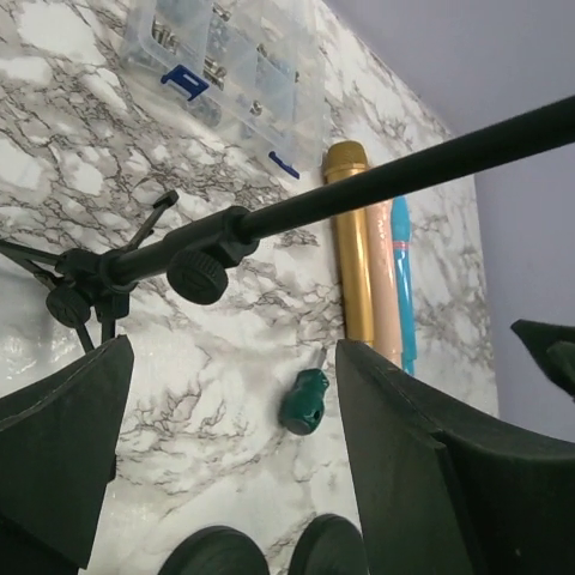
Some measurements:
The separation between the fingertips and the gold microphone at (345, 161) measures 38.8 centimetres.
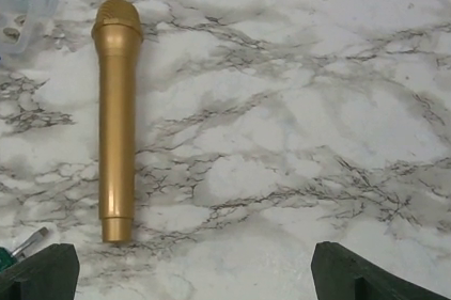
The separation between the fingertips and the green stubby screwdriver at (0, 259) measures 27.5 centimetres.
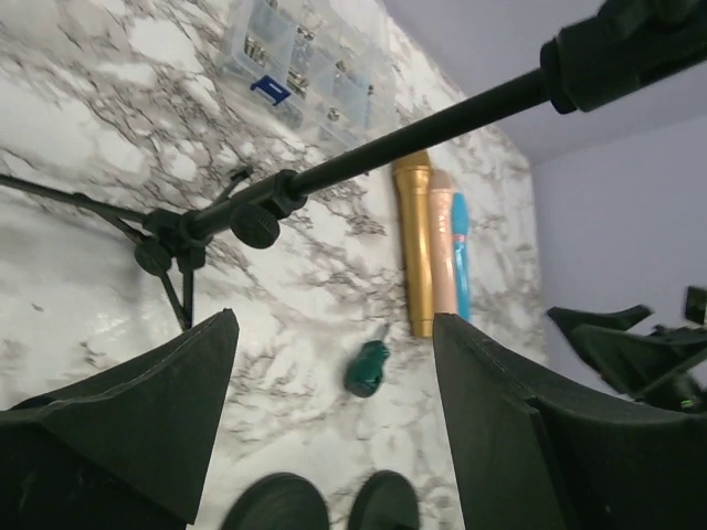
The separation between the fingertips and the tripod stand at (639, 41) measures 11.4 centimetres.
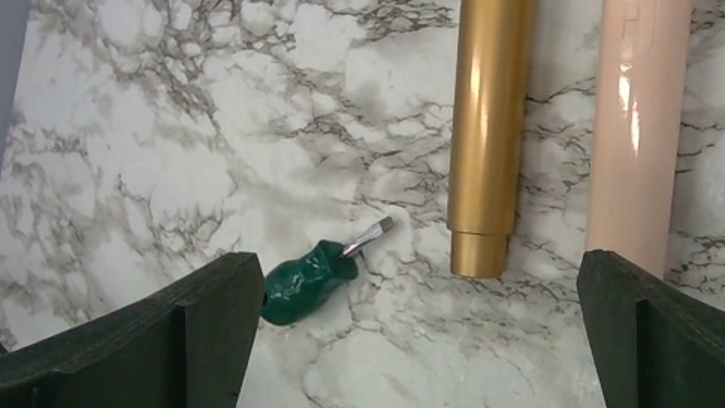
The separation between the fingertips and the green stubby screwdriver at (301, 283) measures 18.9 centimetres.
